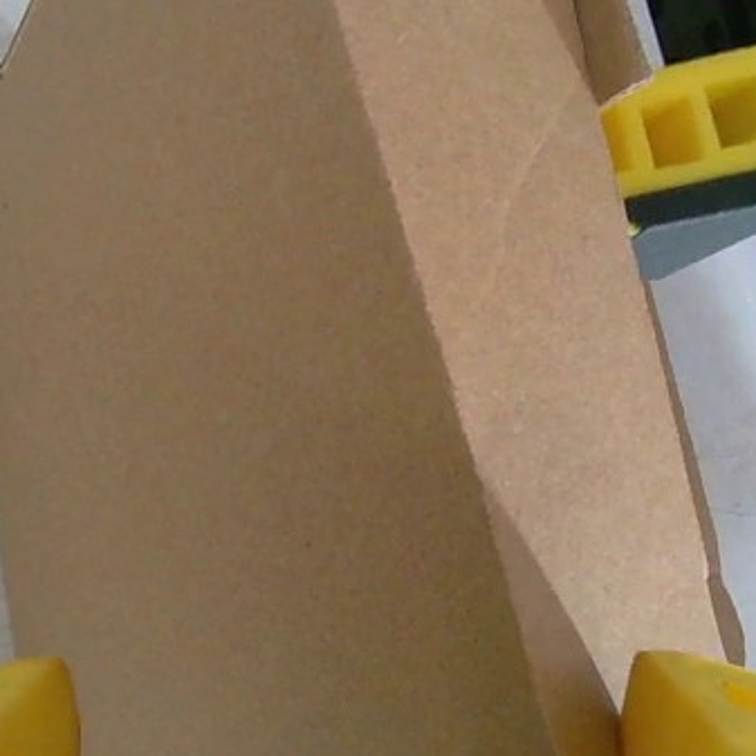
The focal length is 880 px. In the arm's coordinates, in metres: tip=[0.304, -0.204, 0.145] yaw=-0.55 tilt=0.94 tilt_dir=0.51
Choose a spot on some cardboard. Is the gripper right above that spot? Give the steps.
Cardboard: pixel (348, 532)
Where the gripper would land: (282, 703)
Gap right in the picture ≈ -0.001 m
Gap up in the picture ≈ 0.018 m
Picture right, in the arm's axes = (cos(yaw), sin(yaw)) = (cos(-0.55), sin(-0.55)) = (0.853, -0.523)
Picture up, in the arm's axes = (-sin(yaw), cos(yaw)) = (0.523, 0.853)
Move = gap right * picture right + gap up * picture up = -0.001 * (0.853, -0.523) + 0.018 * (0.523, 0.853) = (0.009, 0.016) m
Target = tip + move = (0.304, -0.204) + (0.009, 0.016) = (0.313, -0.188) m
Length of the move = sqrt(0.009^2 + 0.016^2) = 0.018 m
Lined up (within 0.02 m)? 0.018 < 0.02, so yes
